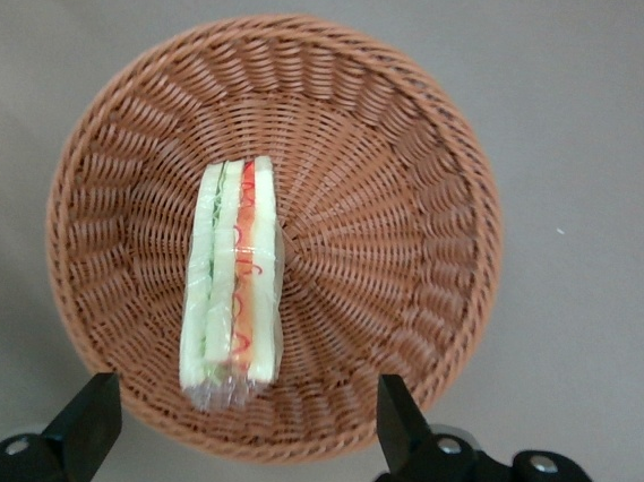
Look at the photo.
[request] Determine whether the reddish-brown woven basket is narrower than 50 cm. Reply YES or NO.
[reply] YES
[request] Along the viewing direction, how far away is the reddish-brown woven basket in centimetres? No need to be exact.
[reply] Approx. 31 cm
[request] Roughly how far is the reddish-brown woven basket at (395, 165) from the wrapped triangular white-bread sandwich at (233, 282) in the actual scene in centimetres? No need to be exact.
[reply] Approx. 15 cm
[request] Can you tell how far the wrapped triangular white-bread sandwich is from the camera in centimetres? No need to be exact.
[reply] Approx. 24 cm
